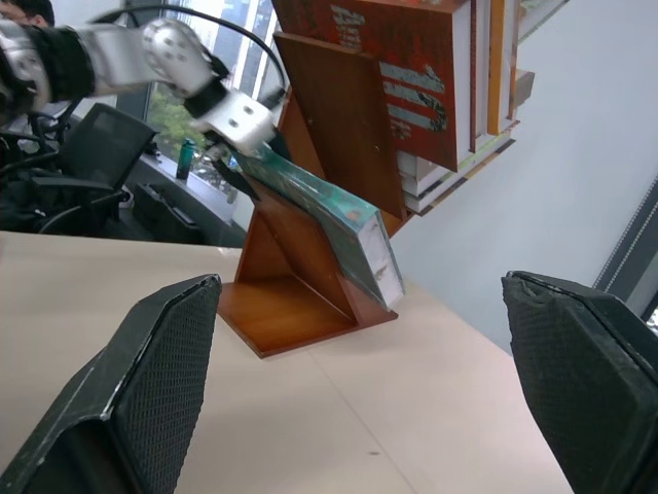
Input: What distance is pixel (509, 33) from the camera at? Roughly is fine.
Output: 35cm.
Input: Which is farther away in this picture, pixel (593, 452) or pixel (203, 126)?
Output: Pixel (203, 126).
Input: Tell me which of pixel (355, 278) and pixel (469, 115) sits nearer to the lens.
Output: Pixel (469, 115).
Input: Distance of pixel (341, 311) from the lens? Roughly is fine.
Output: 58cm.
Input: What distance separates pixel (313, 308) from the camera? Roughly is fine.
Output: 58cm.
